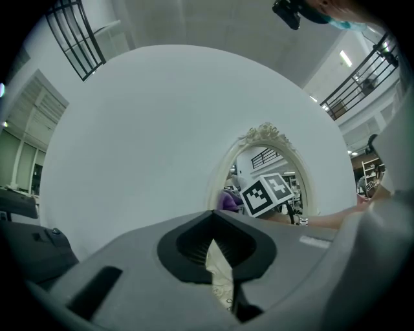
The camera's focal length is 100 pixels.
Query: What's nearer the camera in this picture, pixel (x=295, y=150) or pixel (x=121, y=153)?
Result: Pixel (x=121, y=153).
Query: How far does the camera sit from pixel (x=274, y=197)?
Result: 147 mm.
Query: In this image, is pixel (x=169, y=129) over 490 mm away from the camera? True or false?
Result: False.
Query: Which is farther from the spot the photo was taken from, pixel (x=181, y=224) or pixel (x=193, y=209)?
Result: Pixel (x=193, y=209).
Query: Depth of pixel (x=156, y=185) from the viewer?
Result: 295 mm.
